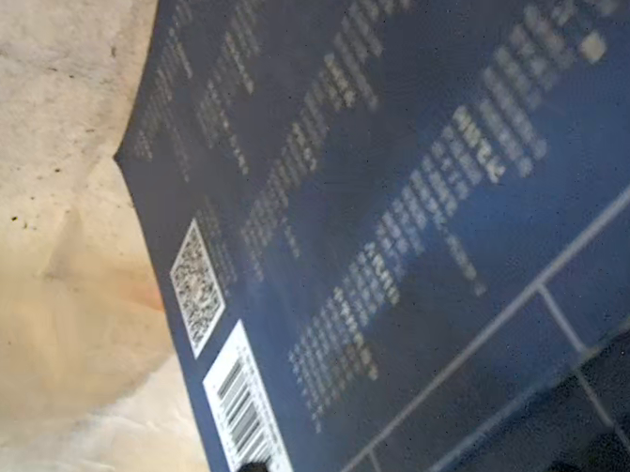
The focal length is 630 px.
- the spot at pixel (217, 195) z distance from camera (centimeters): 16.4
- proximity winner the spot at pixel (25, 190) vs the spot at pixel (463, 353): spot at pixel (463, 353)
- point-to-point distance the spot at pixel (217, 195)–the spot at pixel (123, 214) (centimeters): 6.9
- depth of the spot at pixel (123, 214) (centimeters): 22.2
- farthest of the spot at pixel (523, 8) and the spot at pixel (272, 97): spot at pixel (272, 97)
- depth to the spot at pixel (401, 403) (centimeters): 12.1
